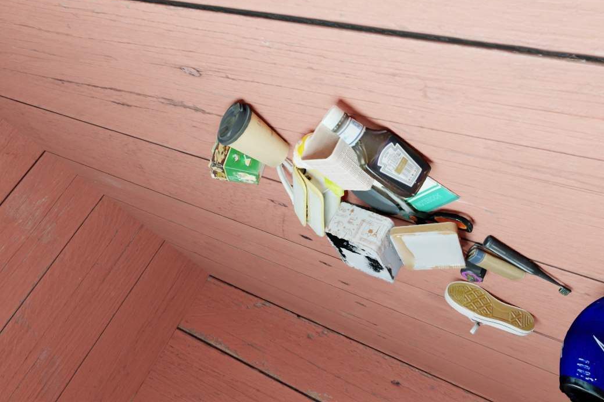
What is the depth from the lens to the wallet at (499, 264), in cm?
112.2
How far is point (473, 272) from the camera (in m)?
1.20
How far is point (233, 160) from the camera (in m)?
1.12
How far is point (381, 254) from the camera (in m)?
1.04
